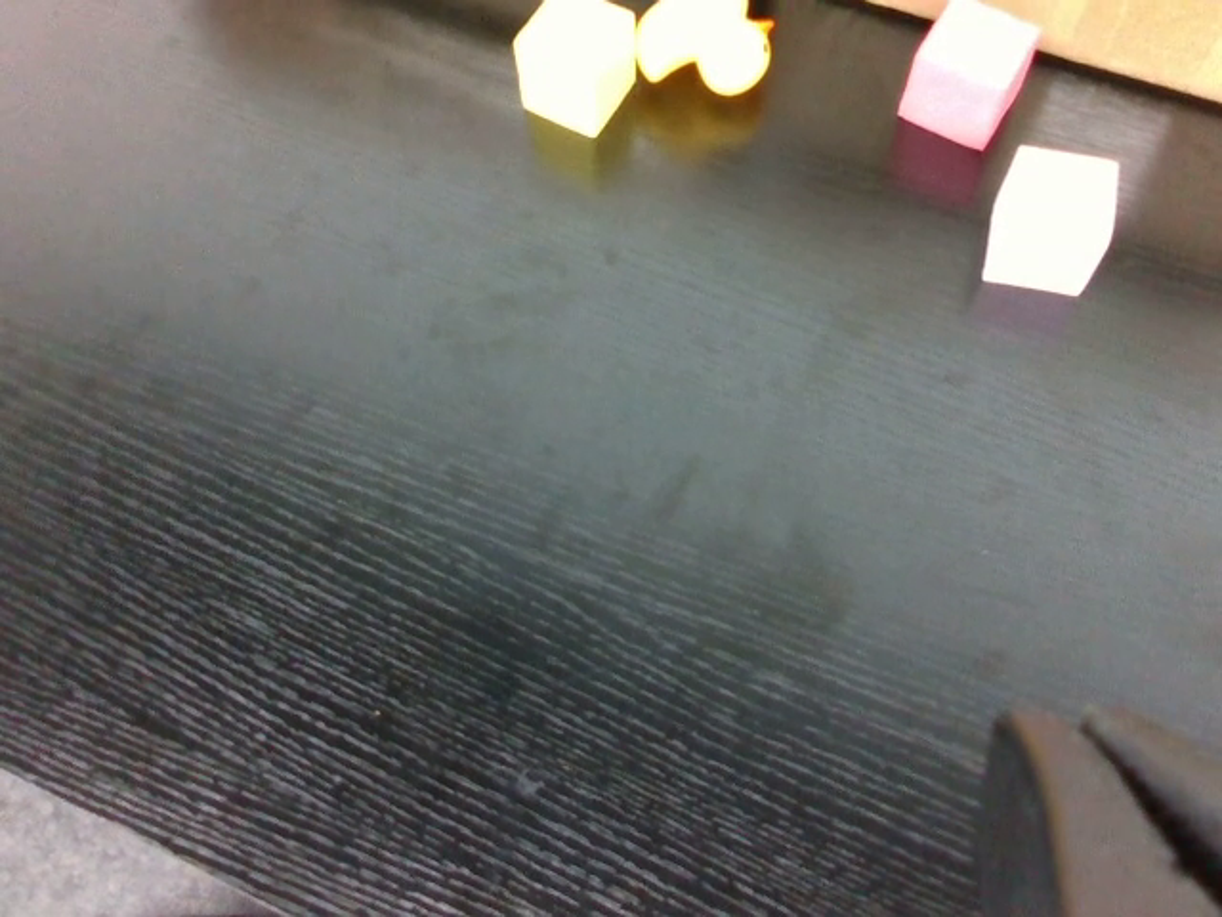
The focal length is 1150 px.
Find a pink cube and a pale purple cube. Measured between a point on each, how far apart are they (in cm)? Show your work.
Pink cube: at (969, 71), depth ≈ 46.3 cm
Pale purple cube: at (1049, 218), depth ≈ 42.7 cm
Offset across the image ≈ 6.9 cm
Depth offset = 46.3 - 42.7 = 3.6 cm
Distance = √(offset across the image² + depth offset²) = √(6.9² + 3.6²) = 7.8 cm
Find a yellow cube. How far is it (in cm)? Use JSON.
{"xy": [575, 63], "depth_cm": 47.0}
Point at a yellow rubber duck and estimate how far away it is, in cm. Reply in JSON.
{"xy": [705, 39], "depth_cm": 48.9}
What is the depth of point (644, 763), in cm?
10.2
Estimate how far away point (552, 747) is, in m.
0.381
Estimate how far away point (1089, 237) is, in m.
0.423
